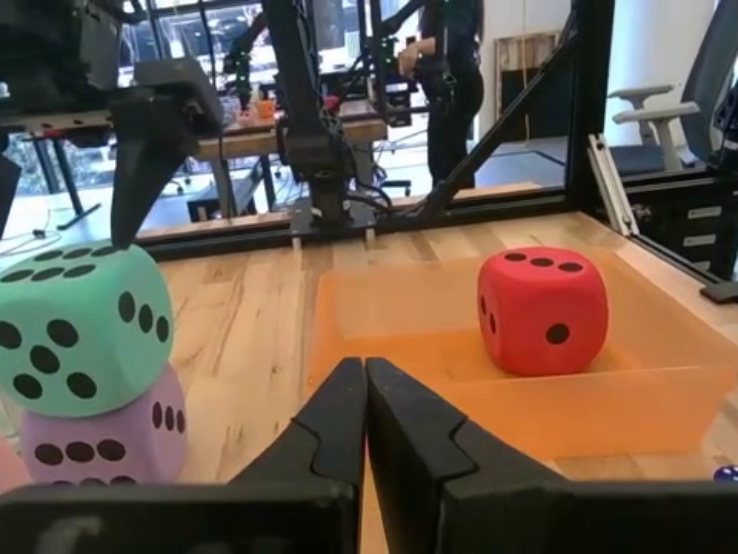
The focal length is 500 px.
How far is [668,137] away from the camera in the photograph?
183.6 cm

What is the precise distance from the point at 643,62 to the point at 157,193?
3.415 metres

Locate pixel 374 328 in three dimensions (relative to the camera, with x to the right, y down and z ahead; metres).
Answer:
(0.004, 0.049, 0.474)

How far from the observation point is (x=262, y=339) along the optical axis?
0.491 meters

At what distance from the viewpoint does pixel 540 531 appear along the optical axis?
40 millimetres

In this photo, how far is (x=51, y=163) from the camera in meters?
4.252

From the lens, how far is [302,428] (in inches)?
2.74

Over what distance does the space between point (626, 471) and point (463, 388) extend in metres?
0.116

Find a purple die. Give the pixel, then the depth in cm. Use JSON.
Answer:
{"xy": [105, 447], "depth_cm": 28.2}

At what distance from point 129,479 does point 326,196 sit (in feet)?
1.623

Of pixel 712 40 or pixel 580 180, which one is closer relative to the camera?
pixel 580 180

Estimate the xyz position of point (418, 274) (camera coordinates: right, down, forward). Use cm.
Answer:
(4.4, -0.2, 46.2)

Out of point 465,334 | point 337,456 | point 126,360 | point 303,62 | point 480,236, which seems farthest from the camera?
point 480,236

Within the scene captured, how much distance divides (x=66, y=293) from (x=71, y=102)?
0.113 m

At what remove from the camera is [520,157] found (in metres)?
4.026

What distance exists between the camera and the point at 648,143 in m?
2.201

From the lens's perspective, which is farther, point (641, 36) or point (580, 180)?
point (641, 36)

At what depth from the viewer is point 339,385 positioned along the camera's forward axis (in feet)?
0.284
